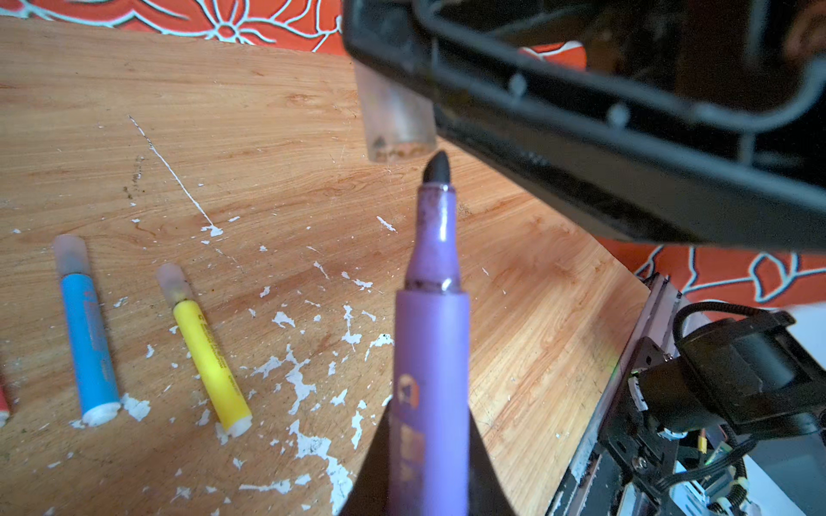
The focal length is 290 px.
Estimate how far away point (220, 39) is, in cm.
49.4
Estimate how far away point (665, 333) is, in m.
0.45
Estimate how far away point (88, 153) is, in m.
0.27
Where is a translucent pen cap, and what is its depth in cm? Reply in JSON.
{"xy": [170, 276], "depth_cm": 22.1}
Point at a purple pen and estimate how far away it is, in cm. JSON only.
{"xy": [431, 359], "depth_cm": 5.1}
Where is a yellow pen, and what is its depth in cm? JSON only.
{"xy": [210, 364], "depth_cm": 19.7}
